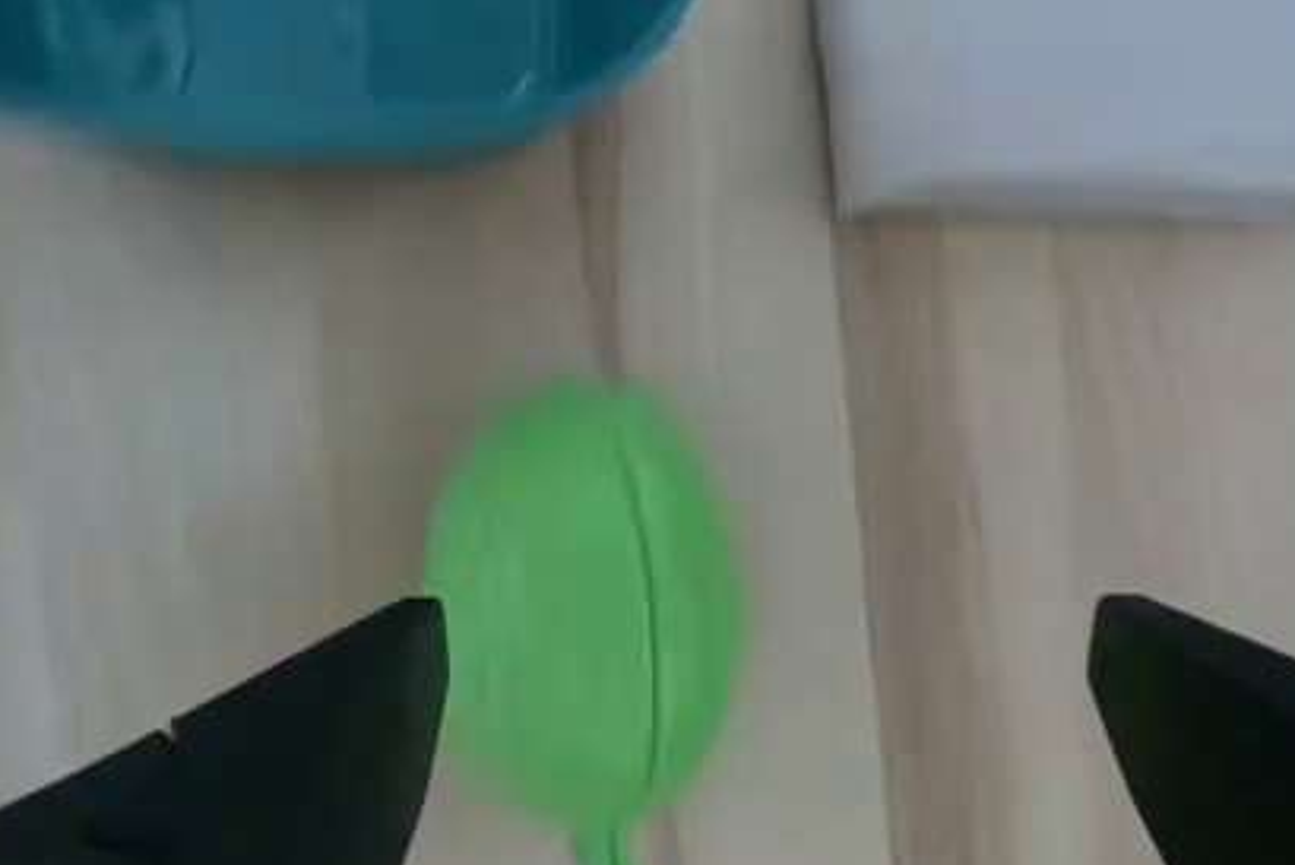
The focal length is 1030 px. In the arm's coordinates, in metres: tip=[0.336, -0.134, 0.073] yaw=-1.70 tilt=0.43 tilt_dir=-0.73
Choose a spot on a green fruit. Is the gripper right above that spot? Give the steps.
Green fruit: pixel (577, 628)
Going straight down, the gripper lands at: (691, 607)
Error right in the image ≈ -0.017 m
Error up in the image ≈ -0.003 m
Image right, in the arm's axes = (cos(yaw), sin(yaw)) = (cos(-1.70), sin(-1.70)) = (-0.129, -0.992)
Image up, in the arm's axes = (-sin(yaw), cos(yaw)) = (0.992, -0.129)
Move = error right * image right + error up * image up = -0.017 * (-0.129, -0.992) + (-0.003) * (0.992, -0.129) = (-0.001, 0.017) m
Goal = tip + move = (0.336, -0.134) + (-0.001, 0.017) = (0.335, -0.117) m
Length of the move = sqrt((-0.001)^2 + 0.017^2) = 0.017 m
Lined up (within 0.02 m)? 0.017 < 0.02, so yes
